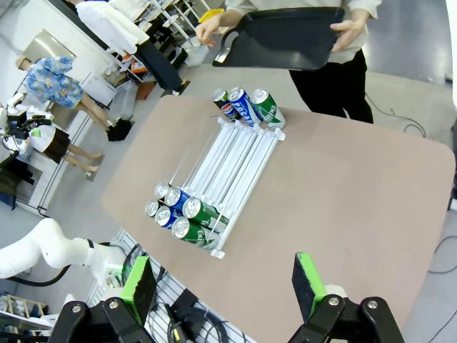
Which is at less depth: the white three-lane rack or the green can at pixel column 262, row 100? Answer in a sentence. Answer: Between the white three-lane rack and the green can at pixel column 262, row 100, the one more in the foreground is the green can.
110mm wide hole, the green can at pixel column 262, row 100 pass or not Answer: yes
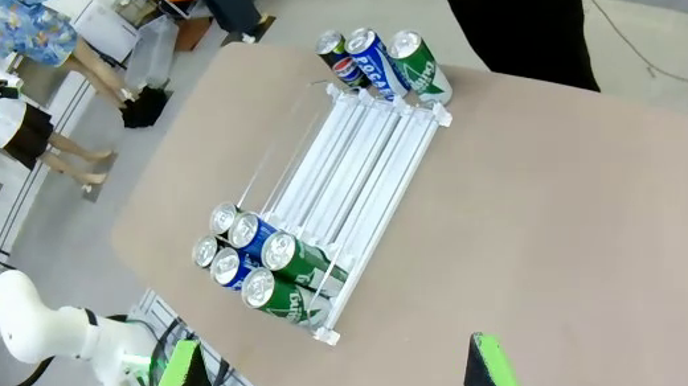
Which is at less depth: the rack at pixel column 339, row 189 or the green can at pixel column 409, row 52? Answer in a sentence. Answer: Between the rack at pixel column 339, row 189 and the green can at pixel column 409, row 52, the one more in the foreground is the green can.
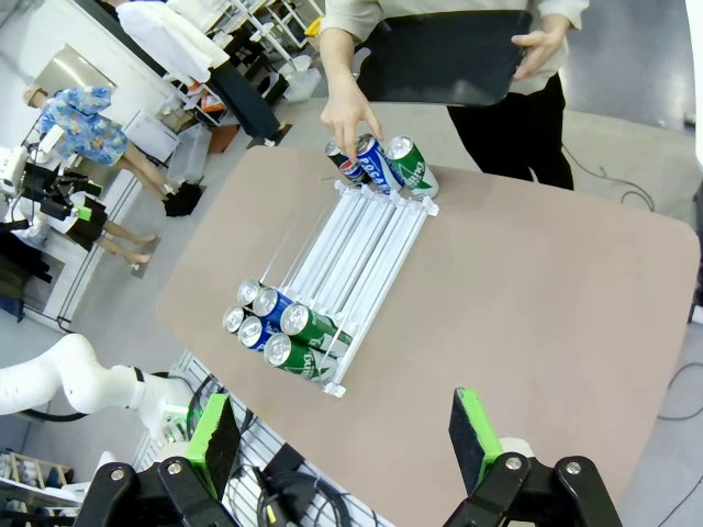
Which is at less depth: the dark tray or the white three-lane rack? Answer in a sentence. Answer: Between the dark tray and the white three-lane rack, the one more in the foreground is the dark tray.
